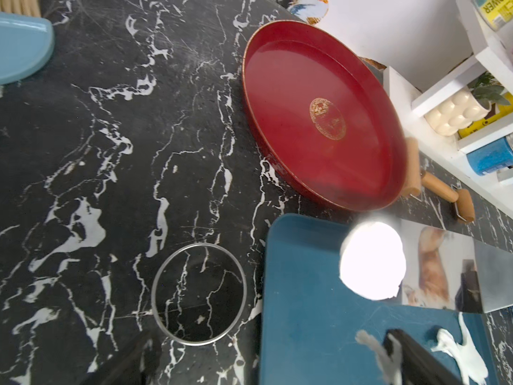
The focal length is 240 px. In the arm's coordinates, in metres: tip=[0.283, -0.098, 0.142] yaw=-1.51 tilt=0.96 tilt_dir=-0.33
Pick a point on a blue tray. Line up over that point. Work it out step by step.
Blue tray: pixel (321, 384)
Where the gripper would land: (200, 326)
Error right in the image ≈ 0.120 m
Error up in the image ≈ -0.050 m
Image right, in the arm's axes = (cos(yaw), sin(yaw)) = (cos(-1.51), sin(-1.51)) = (0.061, -0.998)
Image up, in the arm's axes = (-sin(yaw), cos(yaw)) = (0.998, 0.061)
Move = error right · image right + error up · image up = 0.120 · (0.061, -0.998) + (-0.050) · (0.998, 0.061) = (-0.043, -0.123) m
Goal = tip + move = (0.283, -0.098) + (-0.043, -0.123) = (0.240, -0.221) m
Distance to move = √((-0.043)² + (-0.123)²) = 0.130 m
Already lined up (within 0.02 m)? 0.130 ≥ 0.02, so no
